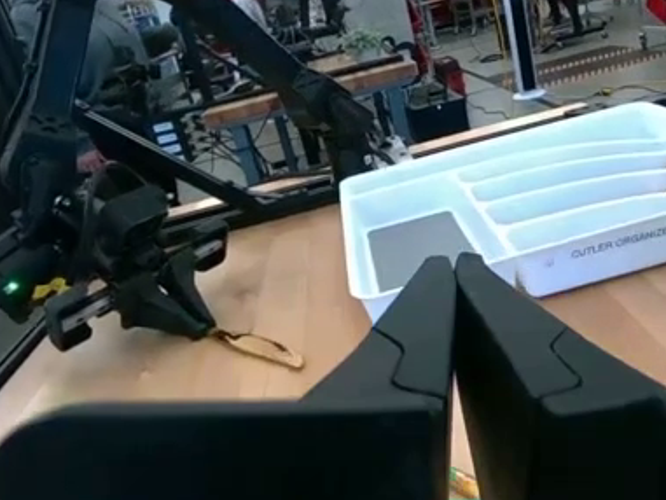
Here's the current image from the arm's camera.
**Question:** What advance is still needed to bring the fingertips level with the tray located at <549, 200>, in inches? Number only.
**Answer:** 15.5

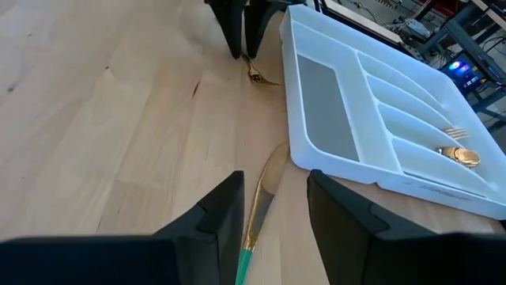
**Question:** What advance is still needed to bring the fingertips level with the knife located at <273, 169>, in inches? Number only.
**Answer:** 5.9

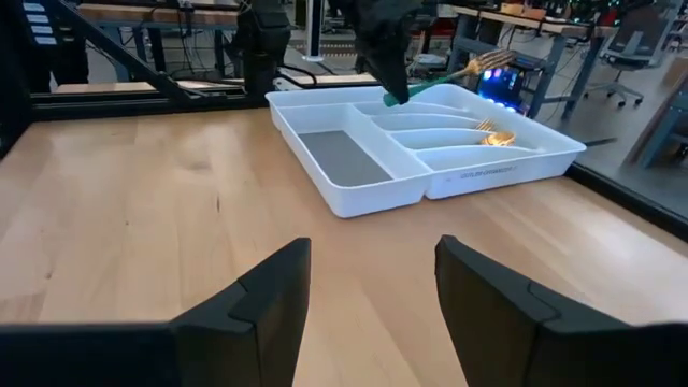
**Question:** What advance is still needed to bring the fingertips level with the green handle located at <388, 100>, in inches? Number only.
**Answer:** 15.9

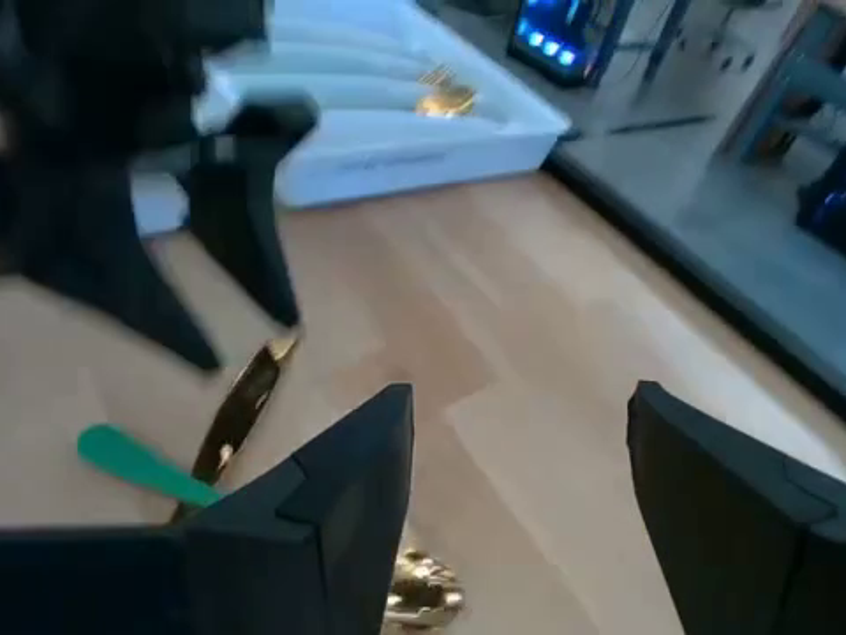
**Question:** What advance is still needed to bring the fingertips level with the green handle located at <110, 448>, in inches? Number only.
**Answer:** 4.5

